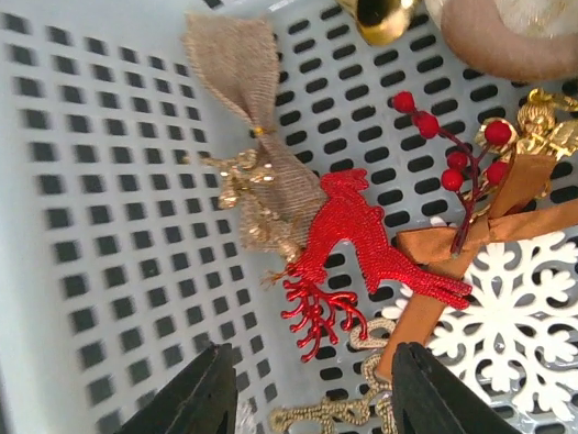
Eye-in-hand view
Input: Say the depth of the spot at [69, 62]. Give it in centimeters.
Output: 15.0 centimeters
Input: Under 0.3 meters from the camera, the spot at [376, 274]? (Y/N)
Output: Y
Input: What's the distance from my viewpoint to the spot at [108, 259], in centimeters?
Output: 14.0 centimeters
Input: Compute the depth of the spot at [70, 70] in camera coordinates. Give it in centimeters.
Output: 14.9 centimeters
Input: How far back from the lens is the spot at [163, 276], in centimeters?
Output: 15.4 centimeters
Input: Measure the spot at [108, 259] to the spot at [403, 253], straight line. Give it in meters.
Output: 0.110 meters
